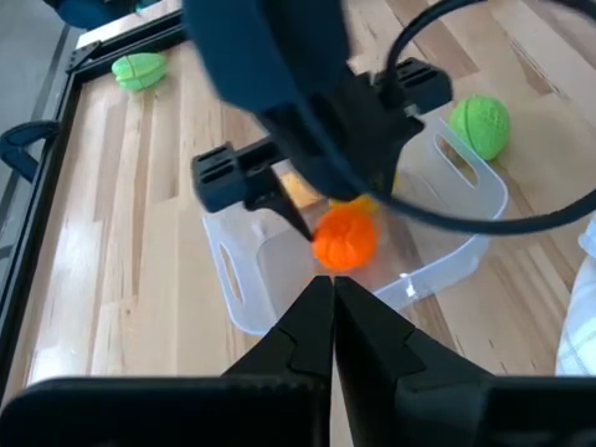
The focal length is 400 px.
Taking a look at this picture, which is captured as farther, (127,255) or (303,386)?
(127,255)

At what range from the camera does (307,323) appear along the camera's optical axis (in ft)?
0.245

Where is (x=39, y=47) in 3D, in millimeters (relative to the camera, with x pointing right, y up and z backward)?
(-1948, 1321, -3026)

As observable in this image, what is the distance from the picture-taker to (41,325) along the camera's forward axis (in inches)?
16.19

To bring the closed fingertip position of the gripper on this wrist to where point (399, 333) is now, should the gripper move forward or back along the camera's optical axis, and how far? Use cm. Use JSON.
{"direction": "back", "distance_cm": 3.8}

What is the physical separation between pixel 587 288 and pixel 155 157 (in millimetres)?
461

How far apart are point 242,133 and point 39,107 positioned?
2.680 m

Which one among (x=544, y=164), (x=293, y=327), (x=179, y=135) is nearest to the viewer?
(x=293, y=327)

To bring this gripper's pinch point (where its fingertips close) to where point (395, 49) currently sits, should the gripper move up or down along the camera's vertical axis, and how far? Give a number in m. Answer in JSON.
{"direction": "up", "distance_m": 0.111}

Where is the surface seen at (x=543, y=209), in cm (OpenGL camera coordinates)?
(19.6, 1.1, -31.8)

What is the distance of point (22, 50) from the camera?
309.0cm

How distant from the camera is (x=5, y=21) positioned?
3.492 m

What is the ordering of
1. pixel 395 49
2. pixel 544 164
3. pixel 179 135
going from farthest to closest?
pixel 179 135
pixel 544 164
pixel 395 49

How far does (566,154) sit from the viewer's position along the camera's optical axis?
339 millimetres

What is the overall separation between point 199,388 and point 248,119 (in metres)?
0.480

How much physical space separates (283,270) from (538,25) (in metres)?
0.382

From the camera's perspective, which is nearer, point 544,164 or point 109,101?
point 544,164

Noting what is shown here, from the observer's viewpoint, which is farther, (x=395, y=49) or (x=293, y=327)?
(x=395, y=49)

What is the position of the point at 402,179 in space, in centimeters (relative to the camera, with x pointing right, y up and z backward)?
(9.8, 4.1, -37.6)

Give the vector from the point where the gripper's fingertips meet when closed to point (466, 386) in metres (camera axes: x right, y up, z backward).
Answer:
(0.006, 0.003, 0.069)

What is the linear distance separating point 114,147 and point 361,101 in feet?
1.405

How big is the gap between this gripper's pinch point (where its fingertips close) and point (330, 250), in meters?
0.218

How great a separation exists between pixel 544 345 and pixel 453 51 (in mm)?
336

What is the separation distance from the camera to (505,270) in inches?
11.06

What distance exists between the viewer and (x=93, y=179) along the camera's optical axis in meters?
0.520

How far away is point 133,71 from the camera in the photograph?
1.898 ft

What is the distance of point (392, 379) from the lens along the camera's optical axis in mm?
59
